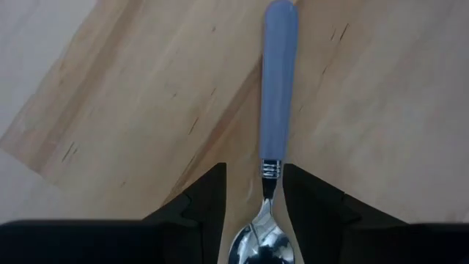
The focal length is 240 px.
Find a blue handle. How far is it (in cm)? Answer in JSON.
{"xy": [281, 29], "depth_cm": 11.8}
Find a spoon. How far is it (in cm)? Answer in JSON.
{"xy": [261, 246], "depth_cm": 12.2}
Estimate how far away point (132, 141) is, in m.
0.13
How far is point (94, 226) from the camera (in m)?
0.03
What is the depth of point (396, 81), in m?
0.14
